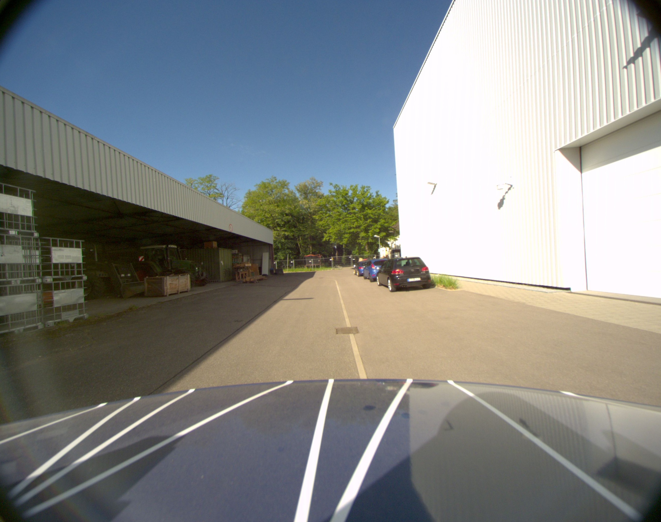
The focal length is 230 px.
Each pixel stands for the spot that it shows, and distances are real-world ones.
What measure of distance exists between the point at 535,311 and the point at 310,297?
7771 mm

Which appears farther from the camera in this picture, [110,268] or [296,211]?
[296,211]

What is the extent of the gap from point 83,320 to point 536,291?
1429 centimetres

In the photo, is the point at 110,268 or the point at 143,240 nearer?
the point at 110,268

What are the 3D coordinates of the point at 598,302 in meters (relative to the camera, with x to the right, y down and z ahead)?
(7.14, 1.05, 6.20)

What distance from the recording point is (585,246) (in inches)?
277

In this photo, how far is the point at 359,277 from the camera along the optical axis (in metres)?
20.5

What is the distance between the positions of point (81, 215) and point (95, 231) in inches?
194

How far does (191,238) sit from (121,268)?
1529cm

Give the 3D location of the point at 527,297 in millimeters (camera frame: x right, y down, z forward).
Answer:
(6300, 1075, 7459)

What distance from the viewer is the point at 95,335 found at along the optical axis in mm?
5846

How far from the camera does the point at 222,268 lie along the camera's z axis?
1942cm

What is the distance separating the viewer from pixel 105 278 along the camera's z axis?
11.7 metres

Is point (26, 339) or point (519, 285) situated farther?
point (519, 285)

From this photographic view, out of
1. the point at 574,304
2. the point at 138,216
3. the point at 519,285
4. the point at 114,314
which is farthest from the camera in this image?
the point at 138,216

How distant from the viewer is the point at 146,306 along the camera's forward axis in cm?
959

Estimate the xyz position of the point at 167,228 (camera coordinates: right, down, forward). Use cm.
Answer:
(-1401, -302, 1979)

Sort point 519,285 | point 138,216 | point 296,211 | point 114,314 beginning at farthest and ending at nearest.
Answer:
point 296,211 > point 138,216 > point 519,285 > point 114,314

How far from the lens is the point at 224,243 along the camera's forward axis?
29723mm

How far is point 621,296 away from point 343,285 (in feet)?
38.5

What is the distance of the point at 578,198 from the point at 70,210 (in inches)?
885

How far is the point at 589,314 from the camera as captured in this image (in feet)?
17.4

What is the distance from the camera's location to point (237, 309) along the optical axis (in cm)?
831
